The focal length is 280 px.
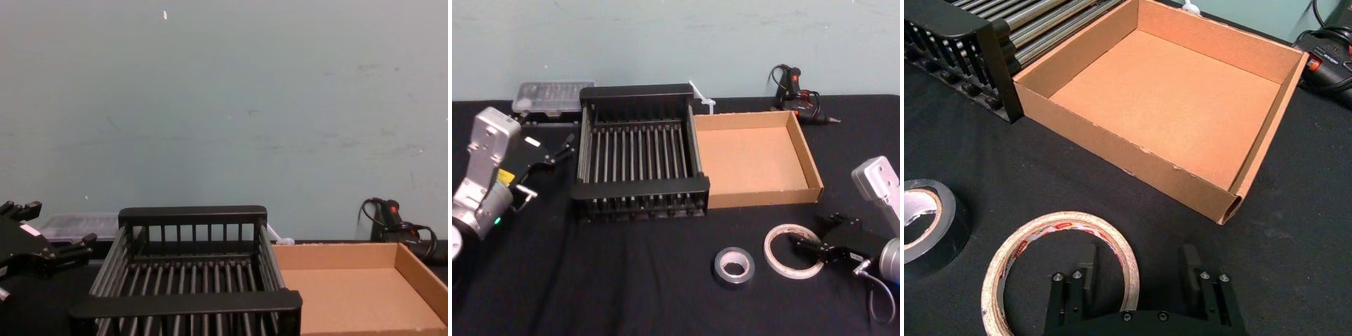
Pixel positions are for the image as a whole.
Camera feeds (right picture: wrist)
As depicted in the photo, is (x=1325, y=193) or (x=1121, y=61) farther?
(x=1121, y=61)

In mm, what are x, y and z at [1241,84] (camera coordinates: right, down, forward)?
(121, -96, 296)

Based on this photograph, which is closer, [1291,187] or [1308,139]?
[1291,187]

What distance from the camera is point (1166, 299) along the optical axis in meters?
0.170

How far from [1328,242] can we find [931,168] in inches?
12.03

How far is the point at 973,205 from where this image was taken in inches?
7.91

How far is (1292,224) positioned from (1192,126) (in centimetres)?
11.4

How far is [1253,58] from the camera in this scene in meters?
0.297

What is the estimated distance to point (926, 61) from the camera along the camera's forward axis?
0.277 metres

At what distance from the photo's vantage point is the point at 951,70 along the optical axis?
261 millimetres

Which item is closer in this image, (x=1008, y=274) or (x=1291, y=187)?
(x=1008, y=274)

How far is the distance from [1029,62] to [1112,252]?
0.572ft

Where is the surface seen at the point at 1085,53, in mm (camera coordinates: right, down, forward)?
(-47, -124, 286)

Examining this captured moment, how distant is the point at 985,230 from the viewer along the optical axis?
0.190 m

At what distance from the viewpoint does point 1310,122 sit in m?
0.266

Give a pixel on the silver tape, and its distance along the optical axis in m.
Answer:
(925, 219), 0.193 m

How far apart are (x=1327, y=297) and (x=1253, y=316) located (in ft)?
0.169

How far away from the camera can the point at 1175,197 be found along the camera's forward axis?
0.209m

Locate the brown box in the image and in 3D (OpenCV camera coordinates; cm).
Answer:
(1120,151), at (-0.7, -1.5, 20.7)
